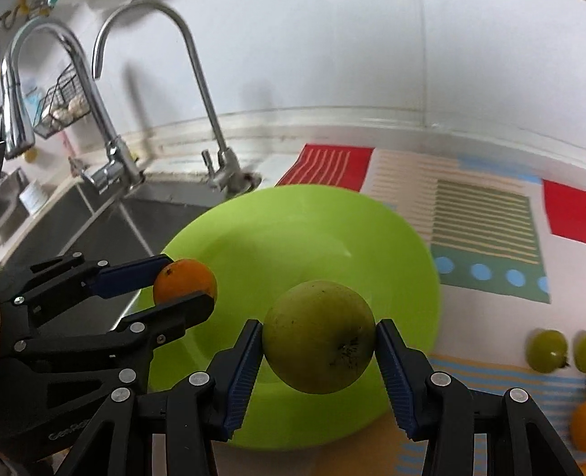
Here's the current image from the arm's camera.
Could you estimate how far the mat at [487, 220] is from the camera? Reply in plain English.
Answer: Depth: 21.1 centimeters.
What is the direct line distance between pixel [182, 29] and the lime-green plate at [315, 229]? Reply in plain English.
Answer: About 24.9 centimeters apart.
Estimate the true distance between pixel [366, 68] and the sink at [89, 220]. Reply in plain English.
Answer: They're about 53.6 centimeters apart.
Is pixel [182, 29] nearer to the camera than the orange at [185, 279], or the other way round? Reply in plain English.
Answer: The orange at [185, 279] is nearer.
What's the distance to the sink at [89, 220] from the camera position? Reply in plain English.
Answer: Close to 44.3 centimeters.
